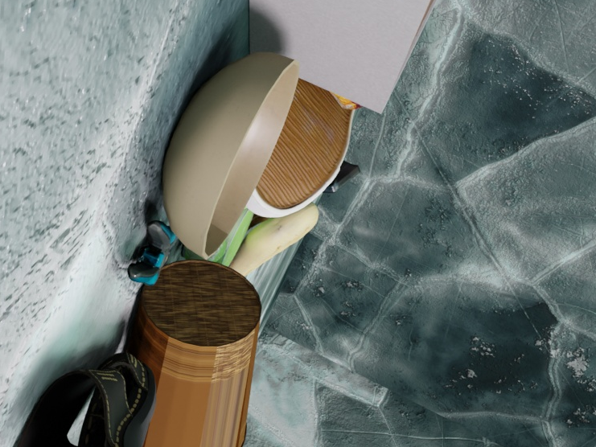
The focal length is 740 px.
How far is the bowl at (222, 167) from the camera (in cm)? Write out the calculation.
Edge pixels: (277, 53), (184, 246)
Real span ≈ 15.1 cm
Span in pixels = √((277 − 184)² + (246 − 53)²) = 214 px
Distance from the camera = focal length × real span / span in pixels = 740 × 15.1 / 214 = 52.2 cm
